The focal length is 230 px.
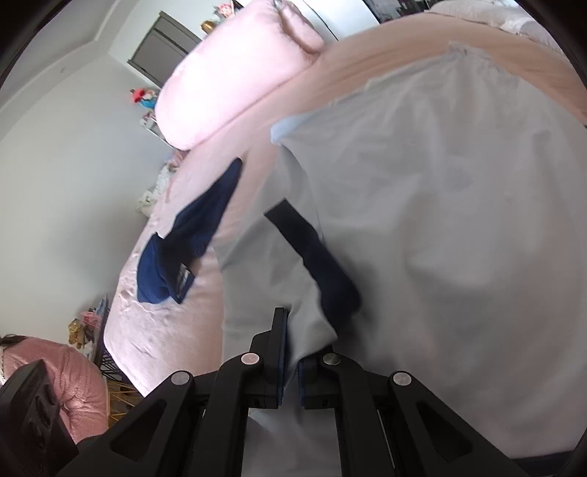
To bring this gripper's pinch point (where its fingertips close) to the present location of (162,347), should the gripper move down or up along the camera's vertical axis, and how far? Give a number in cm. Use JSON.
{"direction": "down", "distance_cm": 8.5}

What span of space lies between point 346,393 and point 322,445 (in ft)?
0.208

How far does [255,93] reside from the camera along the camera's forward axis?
668mm

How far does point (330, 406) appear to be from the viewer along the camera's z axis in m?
0.066

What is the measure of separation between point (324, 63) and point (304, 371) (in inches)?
30.97

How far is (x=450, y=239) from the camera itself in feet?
0.298

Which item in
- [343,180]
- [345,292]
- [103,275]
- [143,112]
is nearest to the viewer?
[345,292]

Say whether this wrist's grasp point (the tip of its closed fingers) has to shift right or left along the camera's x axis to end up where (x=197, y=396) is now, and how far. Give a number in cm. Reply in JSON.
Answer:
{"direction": "left", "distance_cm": 3.3}

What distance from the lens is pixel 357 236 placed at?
0.123m

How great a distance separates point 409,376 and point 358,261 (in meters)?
0.064

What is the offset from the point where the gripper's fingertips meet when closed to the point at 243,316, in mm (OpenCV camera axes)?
(-33, 2, 10)

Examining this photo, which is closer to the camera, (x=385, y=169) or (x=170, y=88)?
(x=385, y=169)

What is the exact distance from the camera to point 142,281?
29.8 centimetres

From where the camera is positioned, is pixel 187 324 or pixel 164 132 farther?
pixel 164 132

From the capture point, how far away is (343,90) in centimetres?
31.1

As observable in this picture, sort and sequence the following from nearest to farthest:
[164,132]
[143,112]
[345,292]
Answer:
[345,292] → [164,132] → [143,112]

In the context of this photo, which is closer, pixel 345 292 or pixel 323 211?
pixel 345 292

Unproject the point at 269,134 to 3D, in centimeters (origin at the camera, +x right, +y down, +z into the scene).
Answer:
(-4.7, -23.4, 39.3)

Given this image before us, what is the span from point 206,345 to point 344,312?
0.503 feet

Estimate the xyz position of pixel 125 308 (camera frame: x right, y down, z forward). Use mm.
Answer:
(-459, 144, 481)

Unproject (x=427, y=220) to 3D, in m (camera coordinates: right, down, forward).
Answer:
(0.071, -0.019, 0.105)

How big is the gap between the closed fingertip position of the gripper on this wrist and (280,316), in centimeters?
2.6

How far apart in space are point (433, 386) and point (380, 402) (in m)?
0.026

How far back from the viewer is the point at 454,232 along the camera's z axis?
91mm

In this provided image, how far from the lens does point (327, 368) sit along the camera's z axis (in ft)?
0.238

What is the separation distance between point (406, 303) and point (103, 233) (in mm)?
2079

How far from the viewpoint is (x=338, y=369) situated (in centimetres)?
7.1
